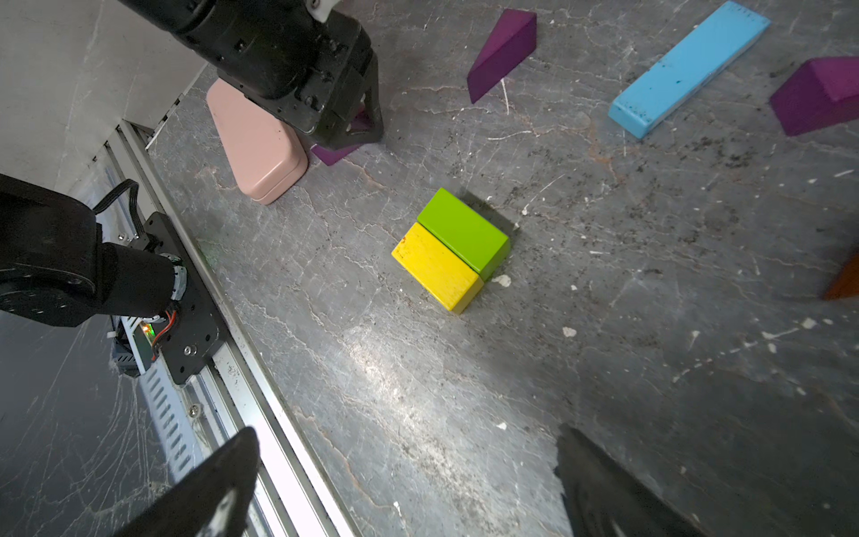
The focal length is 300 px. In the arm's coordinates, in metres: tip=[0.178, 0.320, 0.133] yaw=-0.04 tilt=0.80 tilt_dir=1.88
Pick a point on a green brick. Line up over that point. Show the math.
Green brick: pixel (459, 233)
Spot straight below the gripper: (475, 398)
Error right in the image ≈ 0.000 m
Error up in the image ≈ 0.100 m
Image right, in the arm's axes = (cos(yaw), sin(yaw)) = (cos(-0.04), sin(-0.04)) = (0.999, -0.040)
Image up, in the arm's axes = (-sin(yaw), cos(yaw)) = (0.040, 0.999)
Move = error right × image right + error up × image up = 0.000 × (0.999, -0.040) + 0.100 × (0.040, 0.999) = (0.004, 0.100) m
Goal = tip + move = (0.178, 0.320) + (0.004, 0.100) = (0.182, 0.420) m
Distance to move = √(0.004² + 0.100²) = 0.100 m
Lined up already (within 0.02 m)? 0.100 ≥ 0.02, so no
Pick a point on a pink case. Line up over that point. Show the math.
Pink case: pixel (256, 139)
Spot straight below the gripper: (475, 398)
Error right in the image ≈ -0.197 m
Error up in the image ≈ 0.217 m
Image right, in the arm's axes = (cos(yaw), sin(yaw)) = (cos(-0.04), sin(-0.04)) = (0.999, -0.040)
Image up, in the arm's axes = (-sin(yaw), cos(yaw)) = (0.040, 0.999)
Move = error right × image right + error up × image up = -0.197 × (0.999, -0.040) + 0.217 × (0.040, 0.999) = (-0.188, 0.225) m
Goal = tip + move = (0.178, 0.320) + (-0.188, 0.225) = (-0.010, 0.545) m
Distance to move = √((-0.188)² + 0.225²) = 0.293 m
Lined up already (within 0.02 m)? 0.293 ≥ 0.02, so no
